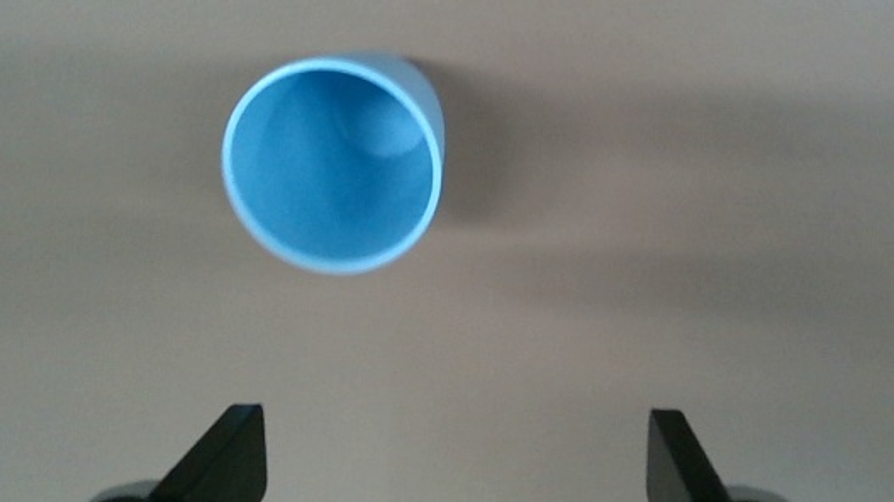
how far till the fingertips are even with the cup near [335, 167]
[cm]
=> The remaining forward travel before the fingers are even with the cup near [335, 167] is 16.1 cm.
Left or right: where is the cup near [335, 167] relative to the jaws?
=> Measured against the claw, the cup near [335, 167] lies left.
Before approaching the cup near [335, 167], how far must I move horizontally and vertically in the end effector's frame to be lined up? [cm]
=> Aligning the claw with the cup near [335, 167] in the end effector's frame takes 7.0 cm to the left and 5.0 cm up.
